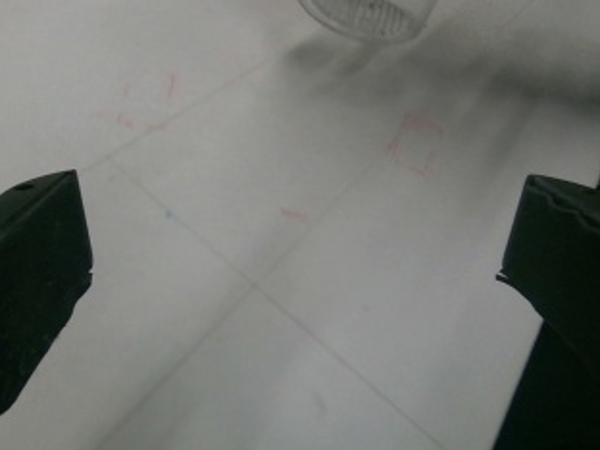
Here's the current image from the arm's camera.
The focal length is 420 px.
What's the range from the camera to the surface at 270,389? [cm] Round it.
15 cm
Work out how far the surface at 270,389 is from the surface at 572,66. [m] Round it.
0.35 m
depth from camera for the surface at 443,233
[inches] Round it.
9 in
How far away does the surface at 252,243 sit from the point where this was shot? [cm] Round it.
18 cm
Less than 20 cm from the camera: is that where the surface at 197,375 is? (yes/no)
Yes
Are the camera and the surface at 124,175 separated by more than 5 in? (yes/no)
Yes
